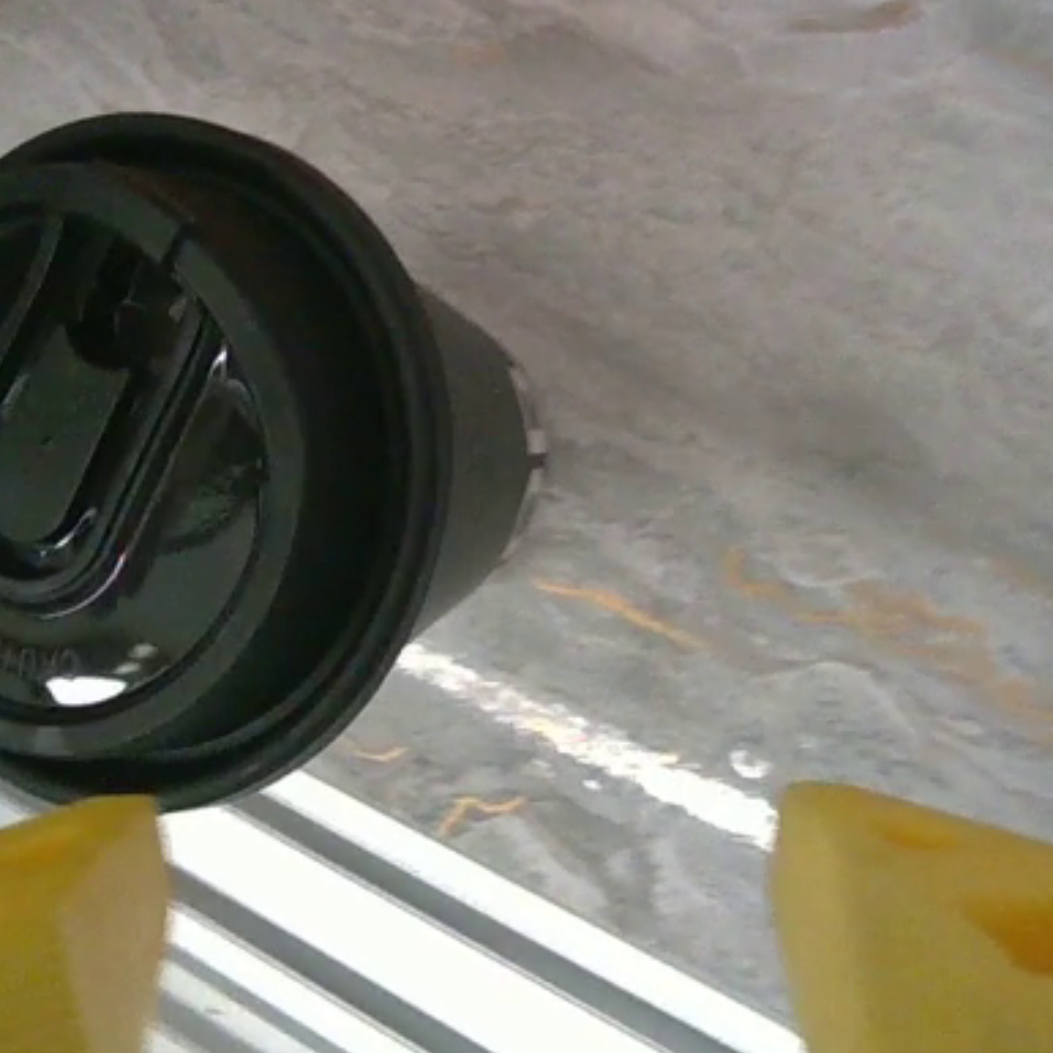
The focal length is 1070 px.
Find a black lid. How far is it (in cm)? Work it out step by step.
Position in the image: (113, 465)
Edge pixels: (115, 165), (115, 757)
Size in the image = 757 - 165 = 592 px
Actual size ≈ 6.7 cm
Depth = focal length × actual size / size in the image = 1070 × 6.7 / 592 = 12.1 cm
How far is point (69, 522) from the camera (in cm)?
12.5
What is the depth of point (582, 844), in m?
0.232
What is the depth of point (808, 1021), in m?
0.086
